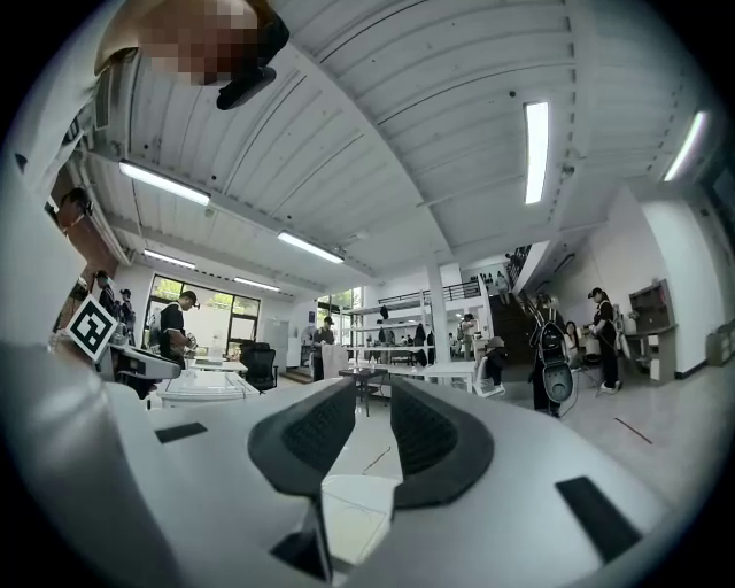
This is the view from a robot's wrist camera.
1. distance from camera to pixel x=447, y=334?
Approximately 296.7 cm.
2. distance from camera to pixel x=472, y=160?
Approximately 144.8 cm.
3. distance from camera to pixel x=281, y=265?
Approximately 381.5 cm.
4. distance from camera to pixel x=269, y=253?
Approximately 324.8 cm.
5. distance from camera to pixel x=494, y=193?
Approximately 183.0 cm.
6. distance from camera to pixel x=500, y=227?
Approximately 249.2 cm.
